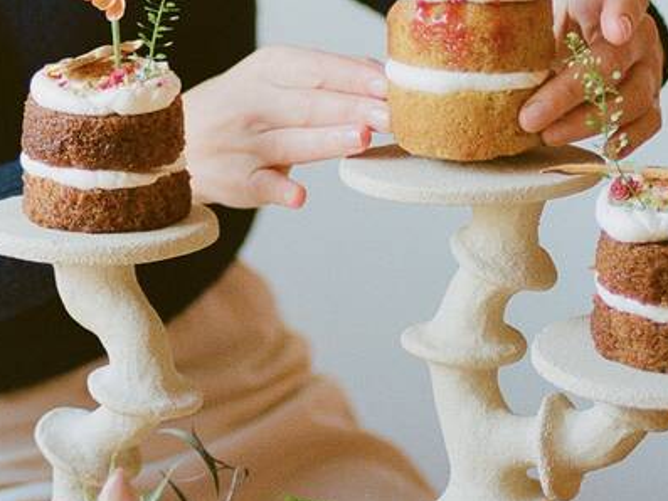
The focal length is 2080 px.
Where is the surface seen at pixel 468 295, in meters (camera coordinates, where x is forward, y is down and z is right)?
(1.09, 0.02, 0.07)

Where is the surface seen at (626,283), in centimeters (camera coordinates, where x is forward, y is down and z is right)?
(98, 2, 14)

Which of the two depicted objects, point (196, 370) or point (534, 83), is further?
point (196, 370)

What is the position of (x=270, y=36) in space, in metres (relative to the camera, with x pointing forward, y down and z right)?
(2.72, -0.28, -0.08)

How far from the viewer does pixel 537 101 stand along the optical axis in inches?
40.3

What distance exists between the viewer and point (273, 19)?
106 inches

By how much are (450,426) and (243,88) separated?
220 mm

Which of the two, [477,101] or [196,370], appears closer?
[477,101]

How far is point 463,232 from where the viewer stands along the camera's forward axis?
1.09 m

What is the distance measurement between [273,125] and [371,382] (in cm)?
166

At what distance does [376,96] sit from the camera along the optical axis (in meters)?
1.10

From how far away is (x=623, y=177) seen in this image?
1011mm

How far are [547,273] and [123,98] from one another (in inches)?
9.5

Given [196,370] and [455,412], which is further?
[196,370]

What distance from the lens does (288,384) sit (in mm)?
1610

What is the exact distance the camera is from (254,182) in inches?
45.3

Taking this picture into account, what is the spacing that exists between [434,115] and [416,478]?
63 centimetres

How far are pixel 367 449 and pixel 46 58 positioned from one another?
39cm

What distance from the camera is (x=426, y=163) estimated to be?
3.42 ft

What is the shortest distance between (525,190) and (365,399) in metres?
1.82

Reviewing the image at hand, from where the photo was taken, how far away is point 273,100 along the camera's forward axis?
3.72 feet
